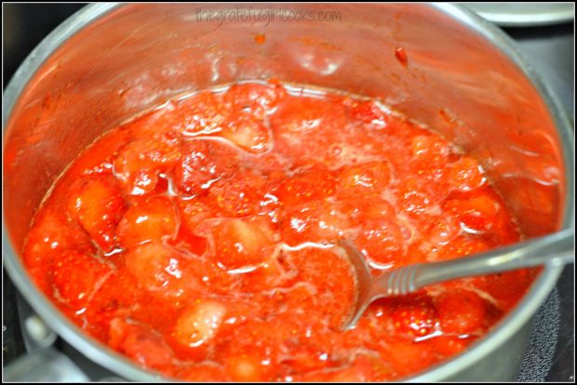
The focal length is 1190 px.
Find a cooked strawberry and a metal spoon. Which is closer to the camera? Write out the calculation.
Cooked strawberry: pixel (51, 245), depth: about 46.5 cm
Metal spoon: pixel (453, 269), depth: about 41.2 cm
Depths: 41.2 < 46.5
Closer: metal spoon
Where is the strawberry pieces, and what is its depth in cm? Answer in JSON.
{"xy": [97, 208], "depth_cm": 47.4}
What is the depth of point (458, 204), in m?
0.489
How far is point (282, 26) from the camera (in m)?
0.512
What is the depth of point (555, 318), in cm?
47.4
